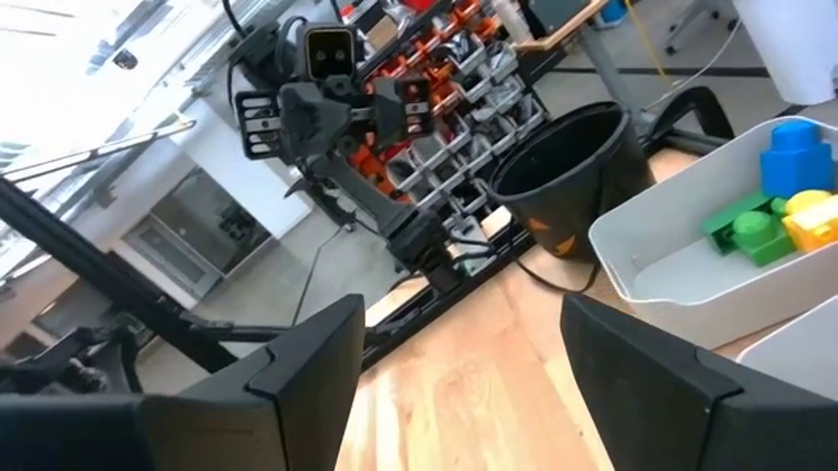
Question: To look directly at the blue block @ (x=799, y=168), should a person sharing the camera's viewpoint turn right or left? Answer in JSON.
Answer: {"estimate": "right"}

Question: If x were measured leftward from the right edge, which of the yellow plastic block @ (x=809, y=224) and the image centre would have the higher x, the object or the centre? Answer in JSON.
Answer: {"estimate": "the centre"}

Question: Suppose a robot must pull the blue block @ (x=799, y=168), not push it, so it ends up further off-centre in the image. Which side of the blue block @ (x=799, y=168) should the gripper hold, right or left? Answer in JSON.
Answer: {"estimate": "right"}

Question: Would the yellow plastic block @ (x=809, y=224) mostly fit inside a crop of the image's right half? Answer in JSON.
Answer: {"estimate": "yes"}

